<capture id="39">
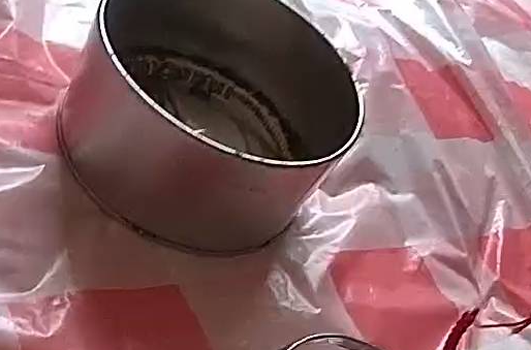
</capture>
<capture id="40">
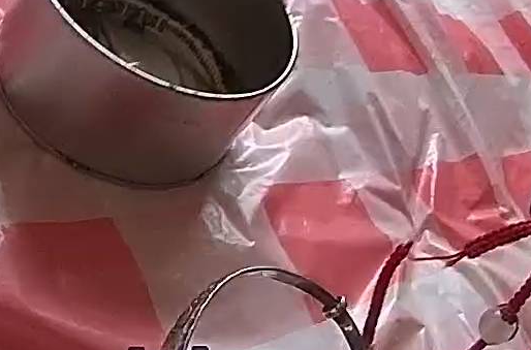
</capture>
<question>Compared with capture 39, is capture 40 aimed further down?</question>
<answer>Yes</answer>
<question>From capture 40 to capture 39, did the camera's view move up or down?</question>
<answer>Up</answer>
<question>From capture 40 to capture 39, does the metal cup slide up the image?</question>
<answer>No</answer>
